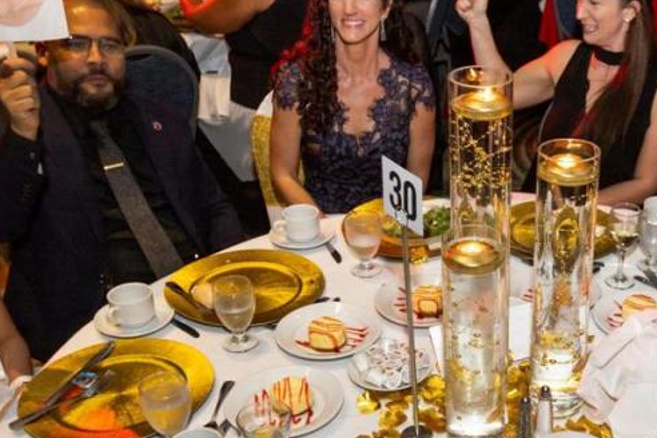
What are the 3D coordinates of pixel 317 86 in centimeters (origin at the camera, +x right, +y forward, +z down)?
(-4, 286, -44)

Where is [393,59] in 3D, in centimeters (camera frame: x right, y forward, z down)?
(22, 293, -55)

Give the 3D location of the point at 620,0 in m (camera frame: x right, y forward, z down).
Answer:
(0.94, 2.74, -0.70)

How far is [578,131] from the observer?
2.86 meters

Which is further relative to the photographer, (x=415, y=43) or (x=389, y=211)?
(x=415, y=43)

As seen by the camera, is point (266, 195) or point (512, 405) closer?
point (512, 405)

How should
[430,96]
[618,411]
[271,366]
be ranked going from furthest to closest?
[430,96], [271,366], [618,411]

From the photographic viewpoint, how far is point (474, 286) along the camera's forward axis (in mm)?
1447

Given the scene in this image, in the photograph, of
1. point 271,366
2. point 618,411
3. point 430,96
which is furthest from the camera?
point 430,96

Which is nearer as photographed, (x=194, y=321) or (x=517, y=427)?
(x=517, y=427)

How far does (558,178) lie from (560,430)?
48cm

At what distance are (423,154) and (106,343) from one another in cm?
141

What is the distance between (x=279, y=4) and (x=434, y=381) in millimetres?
2420

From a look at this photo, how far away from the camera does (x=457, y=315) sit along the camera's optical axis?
1.50m

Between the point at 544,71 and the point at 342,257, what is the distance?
136 cm

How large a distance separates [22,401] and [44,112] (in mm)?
1025

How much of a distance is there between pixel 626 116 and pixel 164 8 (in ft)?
8.39

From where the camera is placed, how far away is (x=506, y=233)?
1.56 m

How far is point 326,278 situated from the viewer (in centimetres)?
219

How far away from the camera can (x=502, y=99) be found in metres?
1.61

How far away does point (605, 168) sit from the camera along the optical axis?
2.89m

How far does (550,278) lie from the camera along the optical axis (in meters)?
1.63

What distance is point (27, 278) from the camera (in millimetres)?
2619
